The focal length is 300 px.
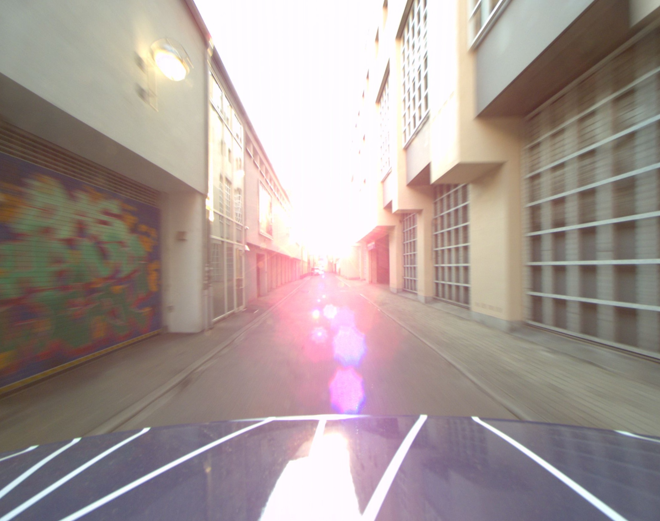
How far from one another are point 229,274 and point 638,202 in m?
9.22

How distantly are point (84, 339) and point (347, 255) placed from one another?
31.9 m

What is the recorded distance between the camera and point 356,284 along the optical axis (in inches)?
1011

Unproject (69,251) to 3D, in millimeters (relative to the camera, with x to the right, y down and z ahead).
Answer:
(-3982, -138, 4435)

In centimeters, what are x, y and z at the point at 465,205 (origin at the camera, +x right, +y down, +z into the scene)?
(405, -164, 894)

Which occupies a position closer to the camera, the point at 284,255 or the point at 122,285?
the point at 122,285

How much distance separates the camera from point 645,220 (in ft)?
12.8

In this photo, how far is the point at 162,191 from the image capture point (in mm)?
6393

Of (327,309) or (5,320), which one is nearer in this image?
(5,320)

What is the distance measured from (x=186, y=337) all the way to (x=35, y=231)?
12.4 feet

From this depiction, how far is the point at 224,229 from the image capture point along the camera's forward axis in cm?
900

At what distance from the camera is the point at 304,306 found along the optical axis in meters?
13.1

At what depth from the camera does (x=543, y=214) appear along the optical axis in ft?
19.2

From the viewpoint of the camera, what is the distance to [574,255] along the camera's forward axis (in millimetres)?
4990

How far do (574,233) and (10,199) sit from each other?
8165 mm

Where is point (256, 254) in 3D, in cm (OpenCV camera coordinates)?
(-356, -25, 1418)

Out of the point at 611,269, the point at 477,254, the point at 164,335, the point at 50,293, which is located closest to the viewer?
the point at 50,293

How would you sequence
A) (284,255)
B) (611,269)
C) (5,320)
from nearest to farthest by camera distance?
(5,320), (611,269), (284,255)

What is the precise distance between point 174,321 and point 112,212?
281 cm

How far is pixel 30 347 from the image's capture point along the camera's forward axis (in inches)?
149

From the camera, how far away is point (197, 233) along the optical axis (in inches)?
278

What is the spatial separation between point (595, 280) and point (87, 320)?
8179mm
